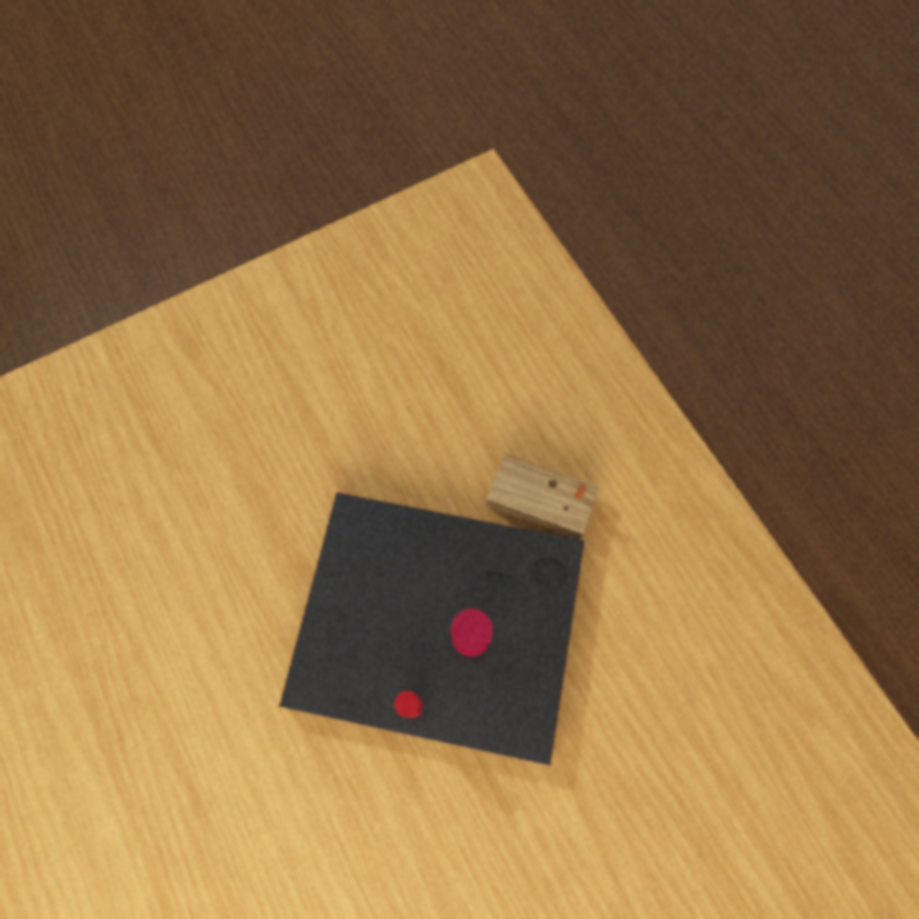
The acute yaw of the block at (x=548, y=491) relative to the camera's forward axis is 68 deg.
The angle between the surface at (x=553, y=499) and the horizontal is 1 deg.
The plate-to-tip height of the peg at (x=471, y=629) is 1.6 inches.
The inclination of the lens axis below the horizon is 71 deg.
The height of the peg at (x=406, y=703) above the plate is 2.3 inches.
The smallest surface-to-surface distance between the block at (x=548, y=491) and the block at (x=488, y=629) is 0.2 inches.
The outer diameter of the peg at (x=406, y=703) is 0.6 inches.
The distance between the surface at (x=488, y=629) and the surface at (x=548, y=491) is 5.2 inches.
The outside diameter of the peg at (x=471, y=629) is 1.2 inches.
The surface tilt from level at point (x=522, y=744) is 0 deg.
